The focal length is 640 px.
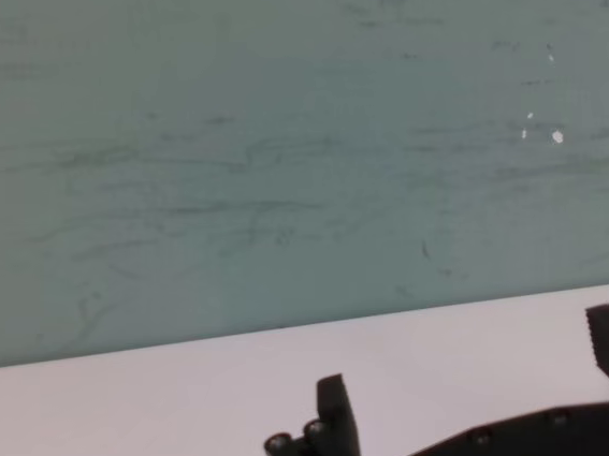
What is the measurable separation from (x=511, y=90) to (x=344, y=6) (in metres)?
0.137

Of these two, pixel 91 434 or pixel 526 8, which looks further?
pixel 526 8

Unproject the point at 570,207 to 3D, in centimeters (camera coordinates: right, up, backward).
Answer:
(20.8, 1.6, -50.2)

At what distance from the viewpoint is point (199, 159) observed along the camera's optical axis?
1.518 feet

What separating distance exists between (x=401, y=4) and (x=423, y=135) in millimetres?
92

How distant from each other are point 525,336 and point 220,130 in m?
0.257

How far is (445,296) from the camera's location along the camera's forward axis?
0.510 meters

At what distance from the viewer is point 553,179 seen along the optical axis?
1.622ft

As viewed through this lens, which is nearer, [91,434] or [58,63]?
[91,434]

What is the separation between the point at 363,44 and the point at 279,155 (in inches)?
3.81

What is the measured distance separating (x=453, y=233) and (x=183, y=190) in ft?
0.680

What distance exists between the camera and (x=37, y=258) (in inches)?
18.49

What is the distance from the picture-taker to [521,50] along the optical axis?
46.7 centimetres

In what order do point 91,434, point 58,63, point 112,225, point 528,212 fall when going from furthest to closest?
point 528,212
point 112,225
point 58,63
point 91,434

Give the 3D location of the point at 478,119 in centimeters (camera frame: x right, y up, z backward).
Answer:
(12.8, 8.0, -47.6)

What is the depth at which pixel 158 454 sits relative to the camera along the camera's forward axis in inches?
13.91

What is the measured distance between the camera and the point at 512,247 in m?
0.505

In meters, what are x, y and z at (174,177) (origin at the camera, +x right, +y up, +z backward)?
(-0.092, 0.036, -0.464)

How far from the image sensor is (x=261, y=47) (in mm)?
447

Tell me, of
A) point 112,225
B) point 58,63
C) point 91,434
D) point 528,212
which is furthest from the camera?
point 528,212

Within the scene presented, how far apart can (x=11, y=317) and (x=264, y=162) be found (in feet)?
0.710

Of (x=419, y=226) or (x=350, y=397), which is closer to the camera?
(x=350, y=397)

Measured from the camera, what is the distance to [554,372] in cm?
39.3
